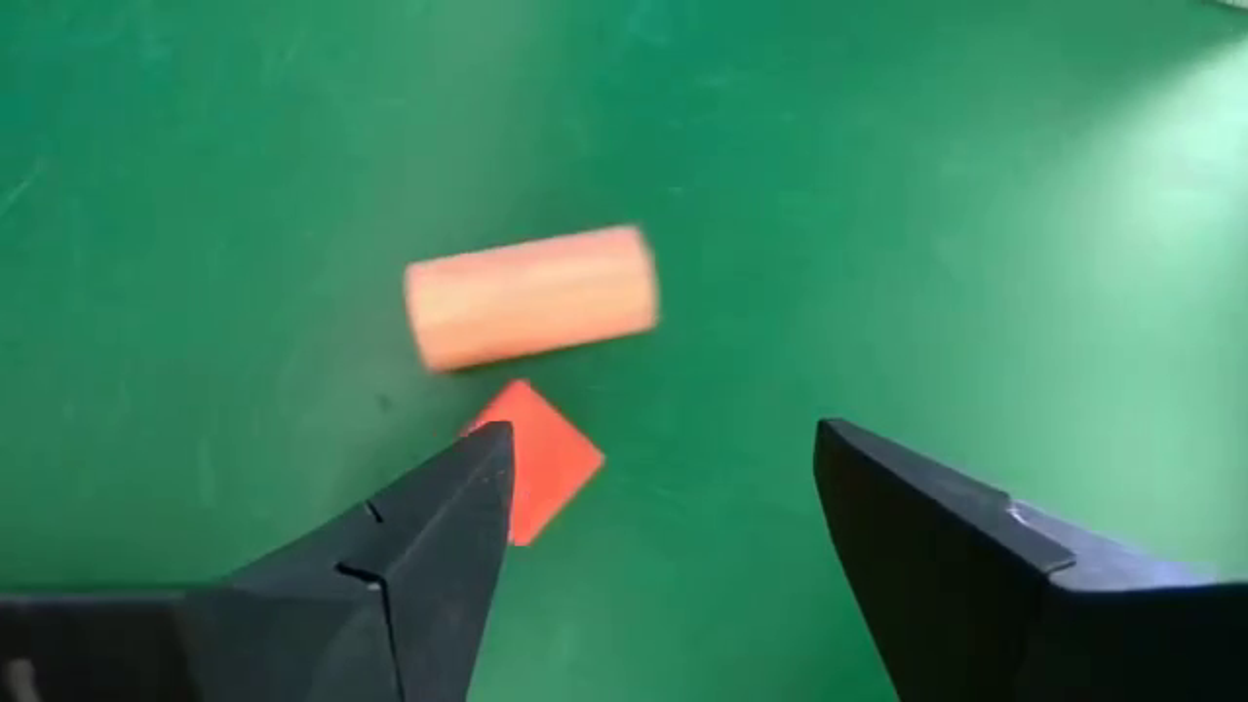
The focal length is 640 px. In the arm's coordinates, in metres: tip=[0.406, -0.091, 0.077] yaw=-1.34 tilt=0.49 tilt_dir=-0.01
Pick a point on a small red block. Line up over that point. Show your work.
Small red block: pixel (535, 465)
Going straight down, the gripper lands at: (619, 440)
Error right in the image ≈ -0.025 m
Error up in the image ≈ -0.005 m
Image right, in the arm's axes = (cos(yaw), sin(yaw)) = (cos(-1.34), sin(-1.34)) = (0.229, -0.973)
Image up, in the arm's axes = (-sin(yaw), cos(yaw)) = (0.973, 0.229)
Move = error right × image right + error up × image up = -0.025 × (0.229, -0.973) + (-0.005) × (0.973, 0.229) = (-0.011, 0.023) m
Goal = tip + move = (0.406, -0.091) + (-0.011, 0.023) = (0.395, -0.068) m
Length of the move = √((-0.011)² + 0.023²) = 0.025 m
Already lined up (within 0.02 m)? 0.025 ≥ 0.02, so no
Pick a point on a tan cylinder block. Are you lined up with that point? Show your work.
Tan cylinder block: pixel (529, 295)
Going straight down, the gripper lands at: (619, 440)
Error right in the image ≈ -0.028 m
Error up in the image ≈ 0.038 m
Image right, in the arm's axes = (cos(yaw), sin(yaw)) = (cos(-1.34), sin(-1.34)) = (0.229, -0.973)
Image up, in the arm's axes = (-sin(yaw), cos(yaw)) = (0.973, 0.229)
Move = error right × image right + error up × image up = -0.028 × (0.229, -0.973) + 0.038 × (0.973, 0.229) = (0.031, 0.036) m
Goal = tip + move = (0.406, -0.091) + (0.031, 0.036) = (0.437, -0.055) m
Length of the move = √(0.031² + 0.036²) = 0.048 m
Lined up (within 0.02 m)? 0.048 ≥ 0.02, so no
